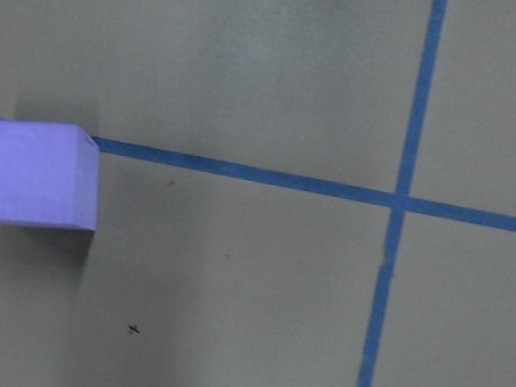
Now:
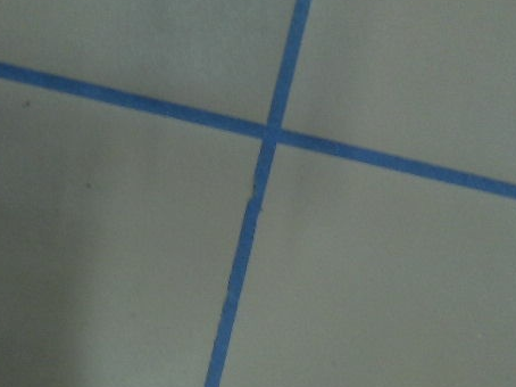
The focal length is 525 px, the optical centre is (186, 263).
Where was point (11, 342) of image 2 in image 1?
out of view
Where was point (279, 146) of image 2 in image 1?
[408, 214]
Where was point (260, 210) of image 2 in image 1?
[392, 274]
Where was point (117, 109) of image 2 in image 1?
[253, 186]
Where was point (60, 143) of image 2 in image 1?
[202, 219]
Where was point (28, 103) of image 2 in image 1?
[173, 183]
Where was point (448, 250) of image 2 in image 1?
out of view
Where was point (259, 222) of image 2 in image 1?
[392, 286]
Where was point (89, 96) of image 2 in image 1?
[227, 175]
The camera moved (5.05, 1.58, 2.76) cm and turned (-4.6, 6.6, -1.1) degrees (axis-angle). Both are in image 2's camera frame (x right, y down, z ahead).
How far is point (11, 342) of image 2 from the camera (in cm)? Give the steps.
Match in image 1: out of view, so can't triangulate
Depth by eye ~ 34.6 cm
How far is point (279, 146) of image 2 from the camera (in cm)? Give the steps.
Match in image 1: (408, 214)
Lens distortion: small
With the camera's turn undone = (408, 214) rotated by (4.6, -6.6, 1.1) degrees = (343, 178)
Disparity in x = 343 - 279 = 64 px
Pixels from centre = 343 - 186 = 157 px
Depth = (focal length * move right - pixels from centre * move ahead) / disparity = (525 * 5.05 - 157 * 2.76) / 64 = (2651.25 - 433.32) / 64 = 2217.93 / 64 = 34.7 cm
